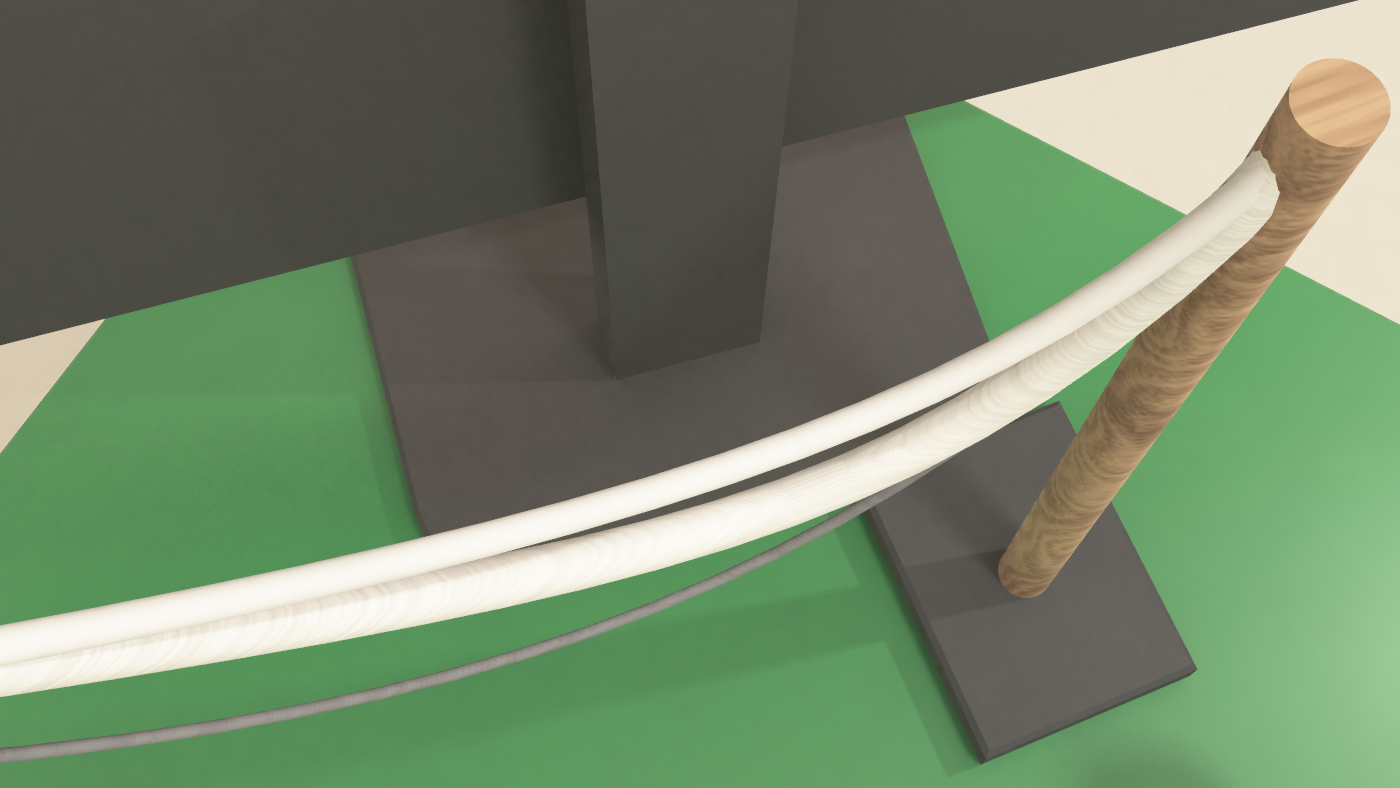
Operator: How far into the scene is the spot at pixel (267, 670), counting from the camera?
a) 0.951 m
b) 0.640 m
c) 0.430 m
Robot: b) 0.640 m
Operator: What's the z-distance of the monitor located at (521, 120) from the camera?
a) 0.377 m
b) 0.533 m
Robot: b) 0.533 m
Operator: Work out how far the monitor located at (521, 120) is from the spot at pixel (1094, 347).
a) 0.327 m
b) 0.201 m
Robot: b) 0.201 m
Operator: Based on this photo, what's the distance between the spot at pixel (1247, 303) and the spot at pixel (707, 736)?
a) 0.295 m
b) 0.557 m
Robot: a) 0.295 m
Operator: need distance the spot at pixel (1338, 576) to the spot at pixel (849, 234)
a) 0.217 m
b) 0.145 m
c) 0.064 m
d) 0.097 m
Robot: a) 0.217 m
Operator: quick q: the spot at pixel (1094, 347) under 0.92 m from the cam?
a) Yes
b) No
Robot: a) Yes
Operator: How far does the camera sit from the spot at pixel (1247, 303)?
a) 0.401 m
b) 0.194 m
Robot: a) 0.401 m
